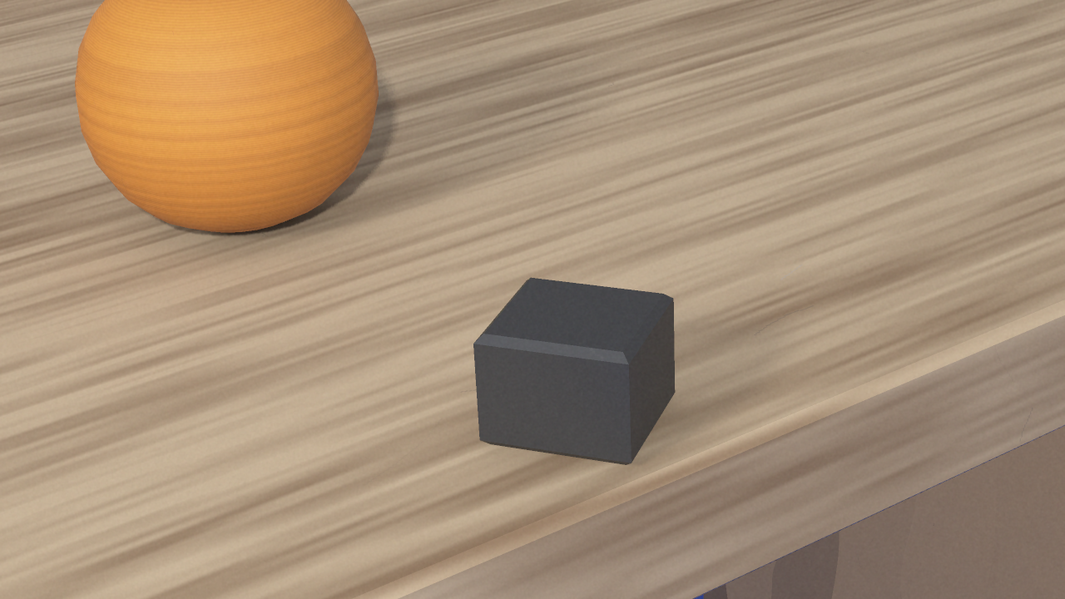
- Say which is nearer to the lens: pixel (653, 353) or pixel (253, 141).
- Pixel (653, 353).
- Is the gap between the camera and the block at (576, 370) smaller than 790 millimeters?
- Yes.
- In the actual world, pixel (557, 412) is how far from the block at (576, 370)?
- Approximately 9 millimeters.
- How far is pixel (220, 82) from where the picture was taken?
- Approximately 395 millimeters.
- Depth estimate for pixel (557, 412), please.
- Approximately 334 millimeters.
